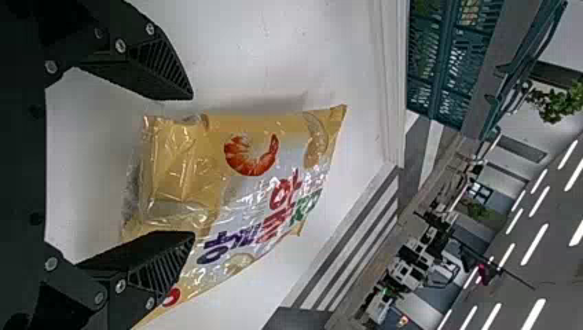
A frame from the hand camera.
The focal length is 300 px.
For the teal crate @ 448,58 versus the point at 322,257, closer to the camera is the teal crate @ 448,58.
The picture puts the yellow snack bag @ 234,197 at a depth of 0.8 ft.
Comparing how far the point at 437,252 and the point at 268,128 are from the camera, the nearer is the point at 268,128.
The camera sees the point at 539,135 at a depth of 35.7 ft.
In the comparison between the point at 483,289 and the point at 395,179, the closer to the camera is the point at 395,179.
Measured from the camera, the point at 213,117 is 0.8 ft away.
